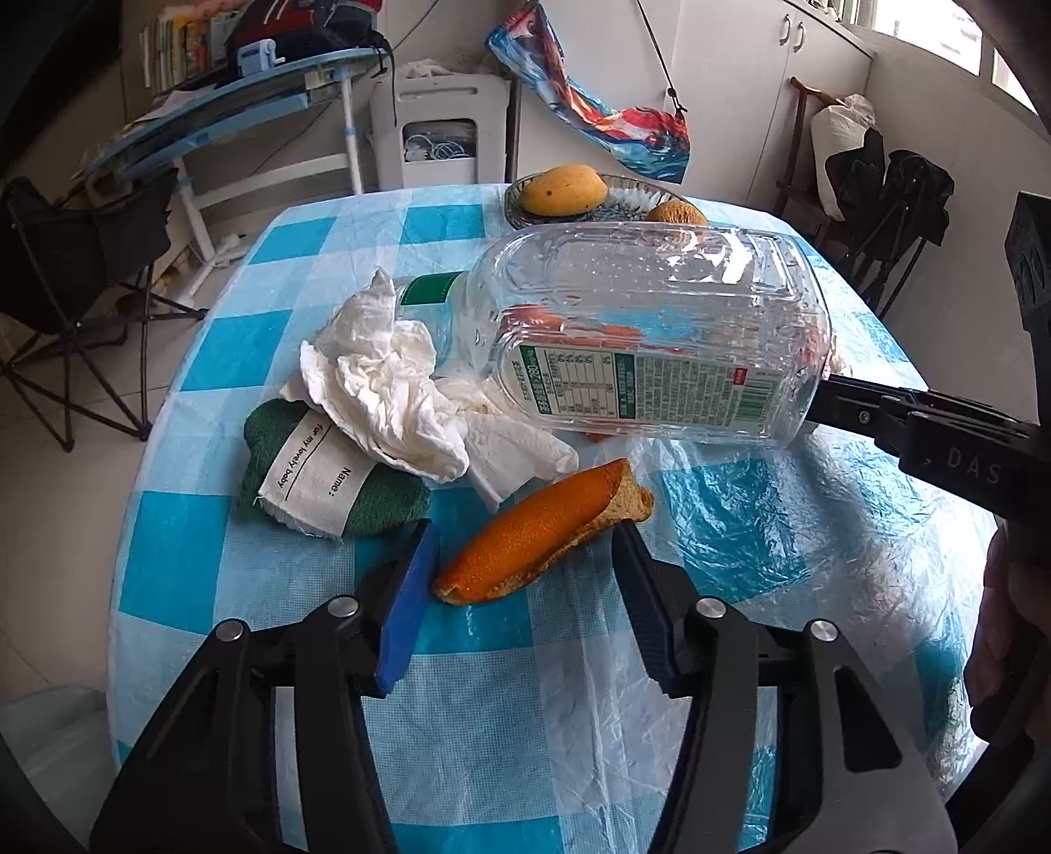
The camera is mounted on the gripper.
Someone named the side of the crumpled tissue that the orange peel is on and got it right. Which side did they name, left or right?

right

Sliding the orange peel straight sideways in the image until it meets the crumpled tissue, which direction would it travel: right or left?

left

